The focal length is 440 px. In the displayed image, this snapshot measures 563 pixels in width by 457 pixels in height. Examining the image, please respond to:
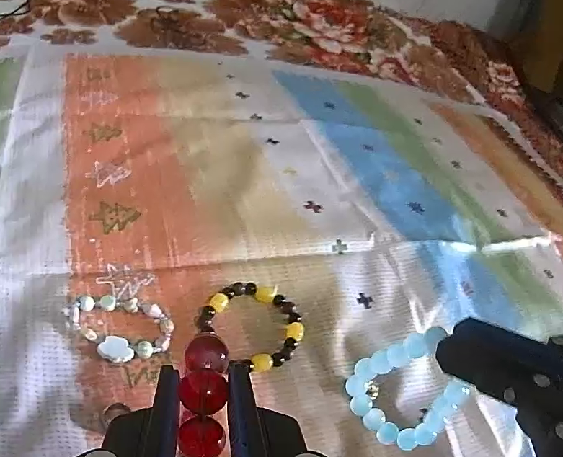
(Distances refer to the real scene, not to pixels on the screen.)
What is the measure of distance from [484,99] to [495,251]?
69.5 centimetres

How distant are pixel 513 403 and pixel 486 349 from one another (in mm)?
25

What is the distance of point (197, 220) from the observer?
37.8 cm

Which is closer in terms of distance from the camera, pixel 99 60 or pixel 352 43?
pixel 99 60

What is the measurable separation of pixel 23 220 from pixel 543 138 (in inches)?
44.66

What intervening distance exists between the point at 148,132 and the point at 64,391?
307 millimetres

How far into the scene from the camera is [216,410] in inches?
4.40

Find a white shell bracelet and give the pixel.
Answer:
[123, 331]

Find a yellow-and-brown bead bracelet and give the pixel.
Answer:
(256, 327)

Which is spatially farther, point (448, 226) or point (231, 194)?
point (448, 226)

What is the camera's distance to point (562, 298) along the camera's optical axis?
0.492 m

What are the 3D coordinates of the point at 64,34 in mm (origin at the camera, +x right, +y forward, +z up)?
(-331, 603, 323)

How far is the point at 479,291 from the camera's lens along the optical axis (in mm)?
441

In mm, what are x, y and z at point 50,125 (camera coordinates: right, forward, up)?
(-241, 419, 116)

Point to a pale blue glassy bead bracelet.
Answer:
[401,388]

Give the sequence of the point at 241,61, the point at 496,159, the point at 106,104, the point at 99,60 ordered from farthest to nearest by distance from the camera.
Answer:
the point at 496,159 → the point at 241,61 → the point at 99,60 → the point at 106,104

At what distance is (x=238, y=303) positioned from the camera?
32.8 cm

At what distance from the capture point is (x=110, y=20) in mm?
676

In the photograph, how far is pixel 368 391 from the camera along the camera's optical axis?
0.301 meters

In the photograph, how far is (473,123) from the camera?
886 mm
